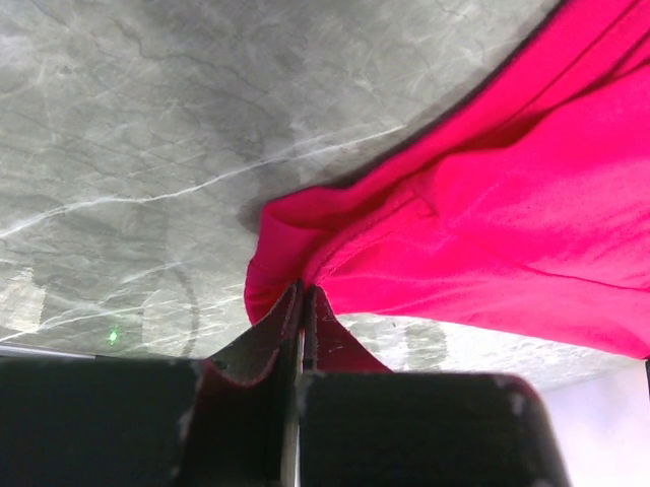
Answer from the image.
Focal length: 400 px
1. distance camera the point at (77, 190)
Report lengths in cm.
11.6
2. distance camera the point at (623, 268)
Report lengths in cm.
21.4
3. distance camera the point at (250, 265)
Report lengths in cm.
16.3
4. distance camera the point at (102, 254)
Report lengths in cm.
14.3
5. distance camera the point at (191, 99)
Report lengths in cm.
9.8
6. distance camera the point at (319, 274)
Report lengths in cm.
15.4
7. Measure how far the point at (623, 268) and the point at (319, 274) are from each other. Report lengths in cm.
17.5
